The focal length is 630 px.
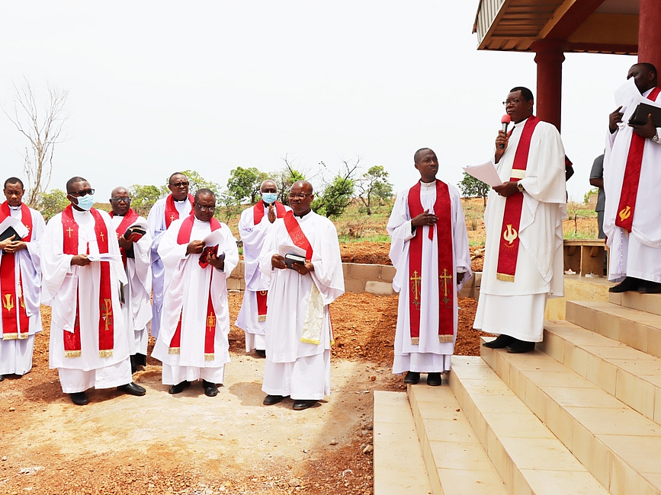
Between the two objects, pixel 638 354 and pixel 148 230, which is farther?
pixel 148 230

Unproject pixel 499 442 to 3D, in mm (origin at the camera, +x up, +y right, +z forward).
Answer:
(-1113, 963, 3616)

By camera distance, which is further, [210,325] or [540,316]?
[210,325]

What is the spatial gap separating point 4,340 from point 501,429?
20.0 feet

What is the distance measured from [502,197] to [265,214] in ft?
13.8

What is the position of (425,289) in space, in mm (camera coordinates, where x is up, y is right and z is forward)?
(-389, 869, 5838)

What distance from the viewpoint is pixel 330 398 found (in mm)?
6512

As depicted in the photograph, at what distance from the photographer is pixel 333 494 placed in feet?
14.1

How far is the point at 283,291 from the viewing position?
618cm

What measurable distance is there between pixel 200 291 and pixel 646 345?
4240mm

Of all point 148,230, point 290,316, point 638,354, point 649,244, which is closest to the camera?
point 638,354

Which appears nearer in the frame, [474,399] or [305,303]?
[474,399]

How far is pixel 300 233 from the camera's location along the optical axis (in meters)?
6.16

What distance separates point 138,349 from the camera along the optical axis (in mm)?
7501

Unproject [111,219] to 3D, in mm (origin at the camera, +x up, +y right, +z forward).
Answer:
(311, -2449, 7086)

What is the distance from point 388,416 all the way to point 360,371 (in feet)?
8.31

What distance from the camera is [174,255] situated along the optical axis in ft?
21.6

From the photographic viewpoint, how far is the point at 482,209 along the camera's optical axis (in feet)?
93.8

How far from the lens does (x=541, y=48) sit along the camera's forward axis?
8863 mm

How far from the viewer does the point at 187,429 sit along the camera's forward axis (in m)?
5.37

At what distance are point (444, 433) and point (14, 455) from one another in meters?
3.34

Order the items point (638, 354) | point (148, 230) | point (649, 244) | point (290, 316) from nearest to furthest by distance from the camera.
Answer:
1. point (638, 354)
2. point (649, 244)
3. point (290, 316)
4. point (148, 230)

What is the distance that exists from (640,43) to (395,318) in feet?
18.9
